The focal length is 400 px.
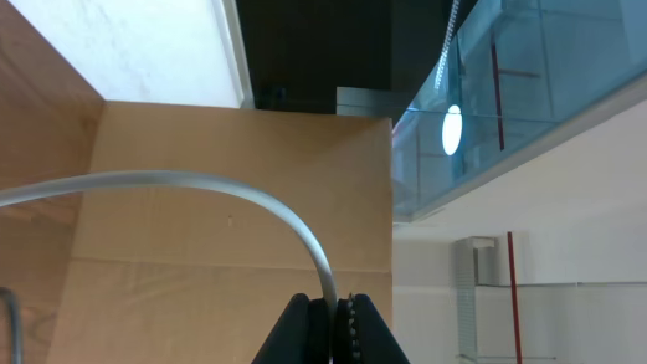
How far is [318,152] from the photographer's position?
106.3cm

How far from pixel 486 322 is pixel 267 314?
2.94m

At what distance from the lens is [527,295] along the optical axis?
304.9 cm

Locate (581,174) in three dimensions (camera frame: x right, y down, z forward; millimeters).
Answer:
(993, -29, 1519)

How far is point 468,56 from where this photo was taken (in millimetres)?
3361

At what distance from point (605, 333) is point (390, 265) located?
212.9cm

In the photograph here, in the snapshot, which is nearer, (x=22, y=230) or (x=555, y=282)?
(x=22, y=230)

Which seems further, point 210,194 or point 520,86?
point 520,86

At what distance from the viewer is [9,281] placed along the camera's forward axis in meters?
0.76

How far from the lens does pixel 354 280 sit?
0.99 metres

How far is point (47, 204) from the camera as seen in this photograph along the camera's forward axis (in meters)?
0.85

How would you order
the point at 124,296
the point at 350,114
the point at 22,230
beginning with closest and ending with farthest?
the point at 22,230, the point at 124,296, the point at 350,114

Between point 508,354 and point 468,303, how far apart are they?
1.602 ft

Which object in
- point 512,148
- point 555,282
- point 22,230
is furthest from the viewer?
point 555,282

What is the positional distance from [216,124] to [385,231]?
20.44 inches

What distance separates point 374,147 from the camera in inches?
42.43

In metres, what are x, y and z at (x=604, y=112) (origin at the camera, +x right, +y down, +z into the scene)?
(0.738, -0.183, 1.033)

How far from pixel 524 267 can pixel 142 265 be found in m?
2.83

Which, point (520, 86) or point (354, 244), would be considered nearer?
point (354, 244)

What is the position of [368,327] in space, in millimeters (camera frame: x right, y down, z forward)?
(8, 27, 75)

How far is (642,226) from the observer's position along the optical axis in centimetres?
191.1

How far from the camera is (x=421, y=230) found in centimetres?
315.7

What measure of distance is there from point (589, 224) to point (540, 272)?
662 millimetres
